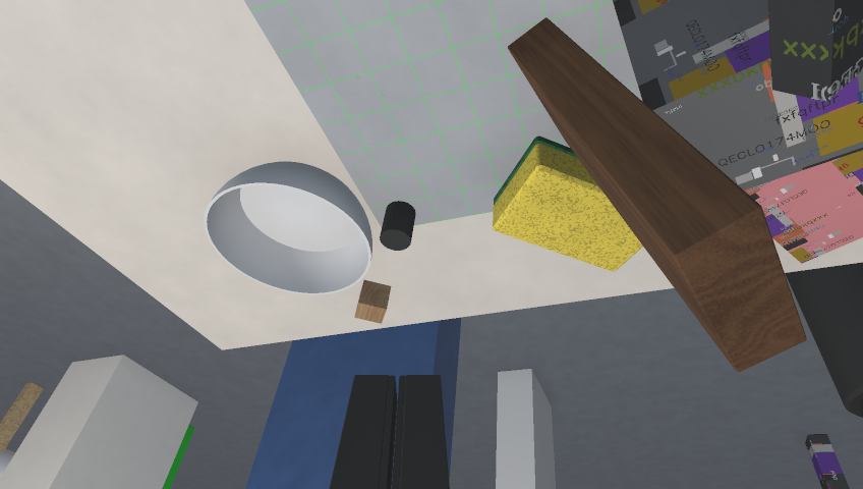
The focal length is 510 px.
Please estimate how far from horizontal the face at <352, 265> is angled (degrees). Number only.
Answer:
73
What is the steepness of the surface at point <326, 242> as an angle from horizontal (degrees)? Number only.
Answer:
0
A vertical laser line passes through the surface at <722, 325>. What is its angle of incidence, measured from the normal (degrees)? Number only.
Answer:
17
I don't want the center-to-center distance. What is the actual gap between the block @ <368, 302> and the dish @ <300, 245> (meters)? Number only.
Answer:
0.04
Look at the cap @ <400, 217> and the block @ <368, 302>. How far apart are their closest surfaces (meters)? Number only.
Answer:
0.08
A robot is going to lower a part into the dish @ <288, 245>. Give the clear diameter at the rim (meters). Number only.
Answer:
0.11
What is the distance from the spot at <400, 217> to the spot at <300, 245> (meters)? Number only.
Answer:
0.09
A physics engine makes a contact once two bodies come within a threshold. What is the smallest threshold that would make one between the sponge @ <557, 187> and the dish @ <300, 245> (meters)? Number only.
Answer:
0.08
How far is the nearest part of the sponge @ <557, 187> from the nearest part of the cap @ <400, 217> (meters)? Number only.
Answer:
0.05
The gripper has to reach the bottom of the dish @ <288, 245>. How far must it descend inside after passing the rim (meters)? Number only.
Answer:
0.03
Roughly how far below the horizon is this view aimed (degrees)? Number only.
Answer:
41
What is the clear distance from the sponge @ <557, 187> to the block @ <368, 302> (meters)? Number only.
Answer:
0.13
